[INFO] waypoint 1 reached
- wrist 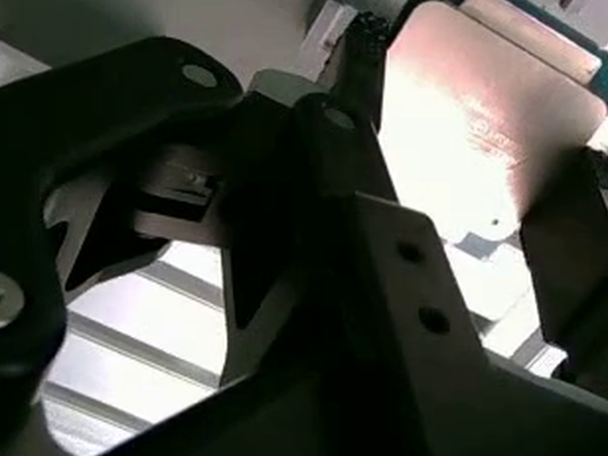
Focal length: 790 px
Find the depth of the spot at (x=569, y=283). About 13.2 centimeters.
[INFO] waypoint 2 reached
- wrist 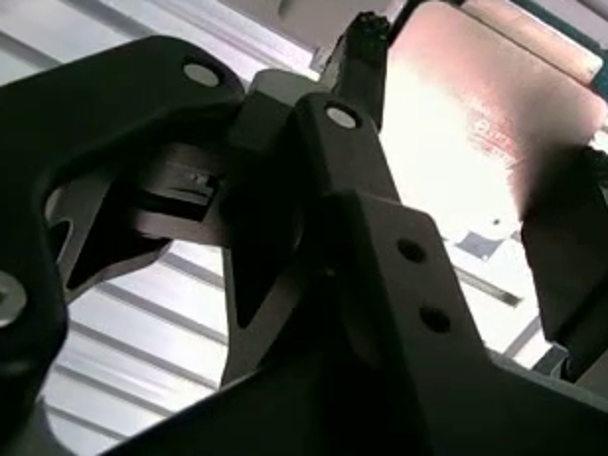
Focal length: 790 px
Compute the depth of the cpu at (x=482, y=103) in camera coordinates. Estimated at 14.2 centimeters.
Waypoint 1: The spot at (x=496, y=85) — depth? It's about 13.6 centimeters away.
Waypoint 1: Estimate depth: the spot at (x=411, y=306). I'd estimate 7.8 centimeters.
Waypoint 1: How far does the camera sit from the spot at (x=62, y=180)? That's 8.6 centimeters.
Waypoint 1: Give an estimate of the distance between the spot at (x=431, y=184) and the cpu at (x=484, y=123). It comes to 1.6 centimeters.
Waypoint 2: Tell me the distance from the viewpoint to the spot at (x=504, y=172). Looks like 14.9 centimeters.
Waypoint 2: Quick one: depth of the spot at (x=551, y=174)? The spot at (x=551, y=174) sits about 14.7 centimeters away.
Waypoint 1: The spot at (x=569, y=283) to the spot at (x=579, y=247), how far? Roughly 0.6 centimeters.
